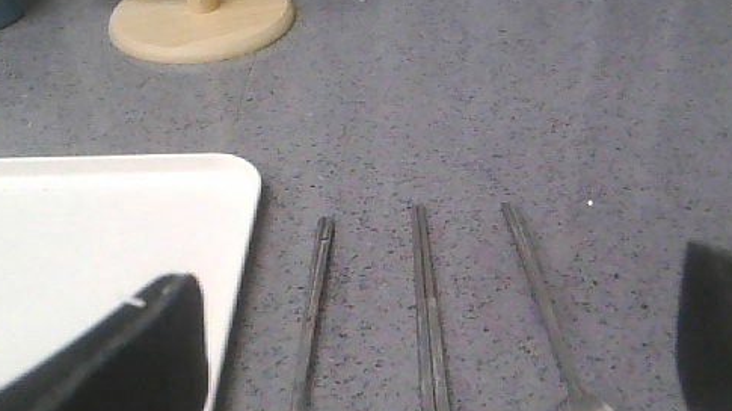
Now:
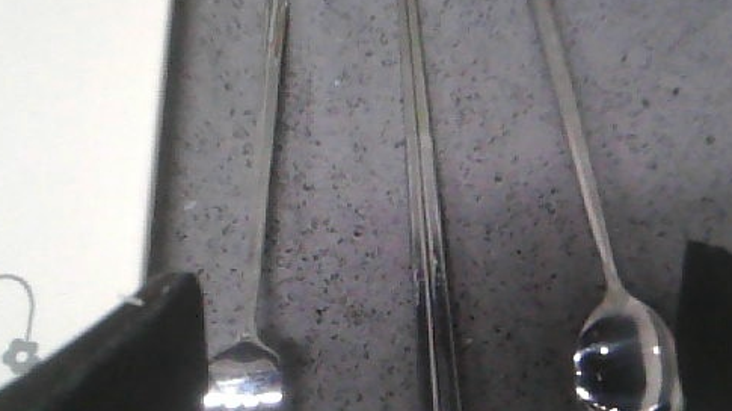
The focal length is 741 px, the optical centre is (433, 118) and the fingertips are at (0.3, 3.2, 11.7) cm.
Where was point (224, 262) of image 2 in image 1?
[275, 384]
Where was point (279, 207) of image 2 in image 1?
[320, 348]
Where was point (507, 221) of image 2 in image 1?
[494, 357]
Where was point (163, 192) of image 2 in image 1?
[234, 337]
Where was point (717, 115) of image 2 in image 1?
[648, 290]
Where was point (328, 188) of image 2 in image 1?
[357, 335]
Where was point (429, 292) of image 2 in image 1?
[433, 397]
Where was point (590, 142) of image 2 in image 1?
[555, 307]
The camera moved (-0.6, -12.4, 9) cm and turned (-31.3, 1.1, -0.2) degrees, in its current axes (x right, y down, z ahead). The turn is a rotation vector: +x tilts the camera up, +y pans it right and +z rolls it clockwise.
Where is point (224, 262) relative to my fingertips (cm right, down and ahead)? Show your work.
In image 1: (275, 384)
Lens distortion: small
Corrected for the turn = (275, 384) rotated by (31.3, -1.1, 0.2) degrees = (266, -34)
Parallax in y = -34 − 262 = -296 px
Pixels from centre = -34 − 118 = -152 px
Depth = (focal length × move down − pixels from centre × move ahead) / parallax = (741 × (-12.4) − (-152) × 9) / (-296) = (-9188.4 − (-1368)) / (-296) = -7820.4 / (-296) = 26.4 cm
Right of the camera = (x − centre x) × depth / focal length = (224 − 433) × 26.4 / 741 = -7.4 cm
Down from the camera = (y − centre y) × depth / focal length = (262 − 118) × 26.4 / 741 = 5.1 cm
From the fingertips = (right, down, depth) − fingertips = (-7.4, 5.1, 26.4) − (0.3, 3.2, 11.7) = (-7.7, 1.9, 14.7) cm
Would the fingertips close on that exact spot? no
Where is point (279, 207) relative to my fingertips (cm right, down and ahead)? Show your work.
In image 1: (320, 348)
Lens distortion: small
Corrected for the turn = (320, 348) rotated by (31.3, -1.1, 0.2) degrees = (307, -68)
Parallax in y = -68 − 207 = -275 px
Pixels from centre = -68 − 118 = -186 px
Depth = (focal length × move down − pixels from centre × move ahead) / parallax = (741 × (-12.4) − (-186) × 9) / (-275) = (-9188.4 − (-1674)) / (-275) = -7514.4 / (-275) = 27.3 cm
Right of the camera = (x − centre x) × depth / focal length = (279 − 433) × 27.3 / 741 = -5.7 cm
Down from the camera = (y − centre y) × depth / focal length = (207 − 118) × 27.3 / 741 = 3.3 cm
From the fingertips = (right, down, depth) − fingertips = (-5.7, 3.3, 27.3) − (0.3, 3.2, 11.7) = (-6.0, 0.1, 15.6) cm
Would the fingertips close on that exact spot? no
